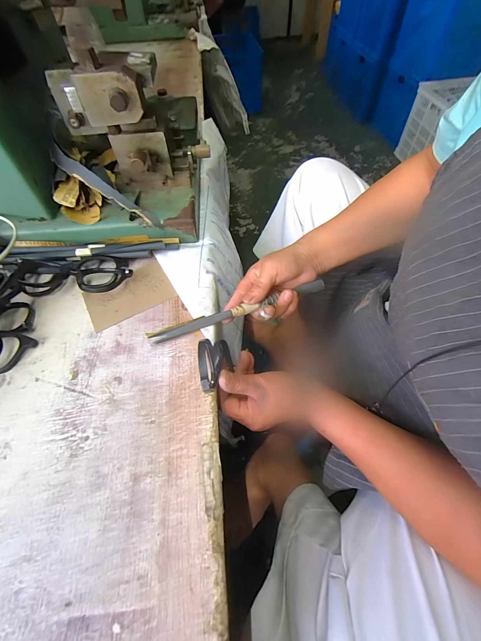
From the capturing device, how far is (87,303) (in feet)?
1.150

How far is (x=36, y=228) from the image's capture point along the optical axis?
37.9cm

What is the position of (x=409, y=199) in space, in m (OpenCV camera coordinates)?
(0.192, -0.139, 0.316)

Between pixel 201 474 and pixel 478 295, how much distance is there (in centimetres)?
24.7

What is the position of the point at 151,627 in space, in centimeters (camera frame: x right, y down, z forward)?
(-6.0, 20.6, 19.7)

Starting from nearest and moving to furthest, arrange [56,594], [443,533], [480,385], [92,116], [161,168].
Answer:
1. [480,385]
2. [56,594]
3. [443,533]
4. [92,116]
5. [161,168]

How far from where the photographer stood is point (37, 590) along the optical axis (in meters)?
0.209

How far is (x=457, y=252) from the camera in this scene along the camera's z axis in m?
0.193

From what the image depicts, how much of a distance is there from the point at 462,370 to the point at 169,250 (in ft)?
1.142

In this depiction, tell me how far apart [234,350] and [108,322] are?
7.11 inches

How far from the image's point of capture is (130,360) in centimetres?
30.9

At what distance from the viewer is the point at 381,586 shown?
9.33 inches

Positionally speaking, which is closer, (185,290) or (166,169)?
(185,290)

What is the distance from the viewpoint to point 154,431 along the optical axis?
0.877ft

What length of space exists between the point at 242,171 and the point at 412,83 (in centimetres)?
124.9

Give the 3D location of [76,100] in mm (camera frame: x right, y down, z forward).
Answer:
(-178, -238, 294)

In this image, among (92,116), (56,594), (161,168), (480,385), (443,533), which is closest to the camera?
(480,385)

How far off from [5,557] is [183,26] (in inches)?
62.93

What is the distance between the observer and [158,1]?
1141 mm

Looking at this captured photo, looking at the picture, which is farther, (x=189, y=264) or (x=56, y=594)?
(x=189, y=264)

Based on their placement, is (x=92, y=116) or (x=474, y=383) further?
(x=92, y=116)

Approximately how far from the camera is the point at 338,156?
1993mm

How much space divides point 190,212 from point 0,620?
41.5cm
